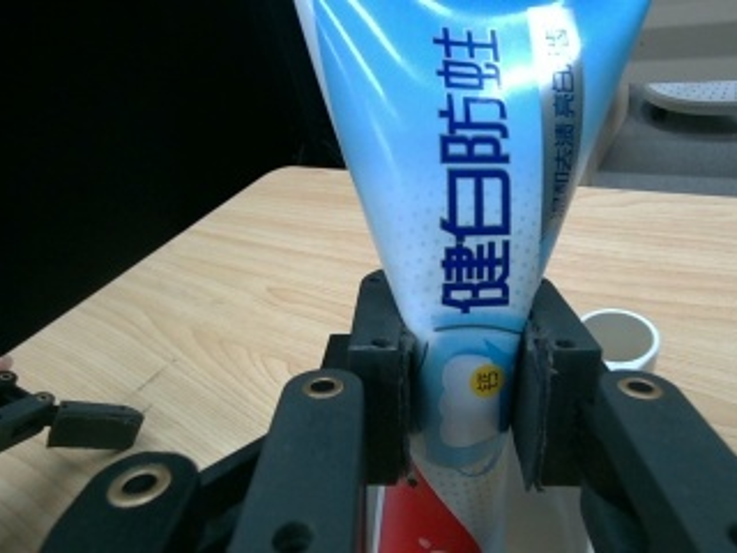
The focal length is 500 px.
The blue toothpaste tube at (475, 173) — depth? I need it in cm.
It's 7.3 cm away.
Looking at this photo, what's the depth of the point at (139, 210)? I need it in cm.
About 134.4 cm.
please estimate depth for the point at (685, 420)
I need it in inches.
Its depth is about 2.4 in.
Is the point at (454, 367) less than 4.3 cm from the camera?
no
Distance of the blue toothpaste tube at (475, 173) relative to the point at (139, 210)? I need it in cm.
Roughly 141.6 cm.
